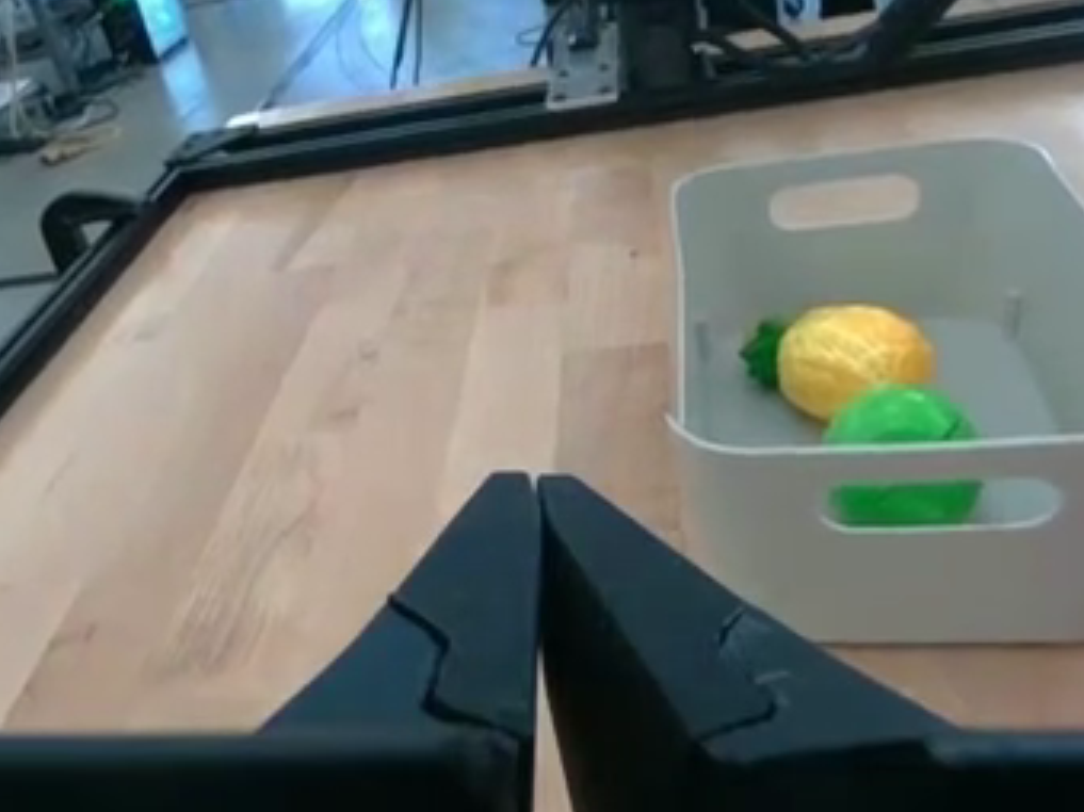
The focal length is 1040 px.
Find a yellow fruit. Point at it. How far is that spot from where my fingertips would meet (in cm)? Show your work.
Where the fingertips would meet: pixel (542, 529), depth ≈ 11.0 cm
Yellow fruit: pixel (855, 350), depth ≈ 37.0 cm
Ahead = object depth - fingertip depth = 37.0 - 11.0 = 26.0 cm
Right of the fingertips ≈ 13.6 cm
Down from the fingertips ≈ -1.9 cm
Distance = √(ahead² + right² + down²) = √(26.0² + 13.6² + (-1.9)²) = 29.4 cm
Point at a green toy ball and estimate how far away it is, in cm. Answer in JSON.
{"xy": [896, 413], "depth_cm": 32.3}
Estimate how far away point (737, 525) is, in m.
0.290
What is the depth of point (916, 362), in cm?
36.9
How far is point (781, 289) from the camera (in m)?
0.445
